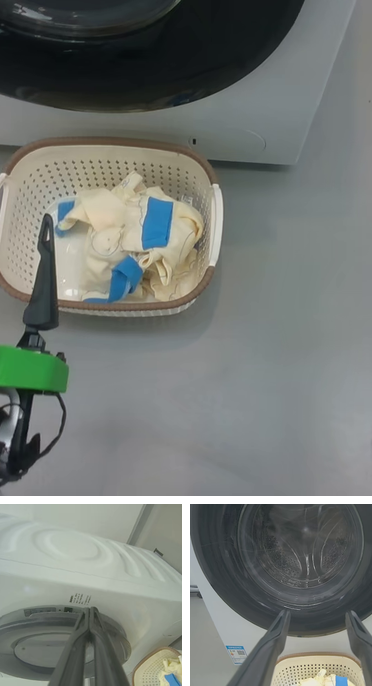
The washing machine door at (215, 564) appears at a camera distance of 15.1in.
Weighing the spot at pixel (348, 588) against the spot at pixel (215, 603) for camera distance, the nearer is the spot at pixel (348, 588).
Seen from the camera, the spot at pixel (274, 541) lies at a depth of 15.6in.
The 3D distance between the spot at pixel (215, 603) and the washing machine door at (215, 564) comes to 5.6in.
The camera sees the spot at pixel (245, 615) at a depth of 17.3in.
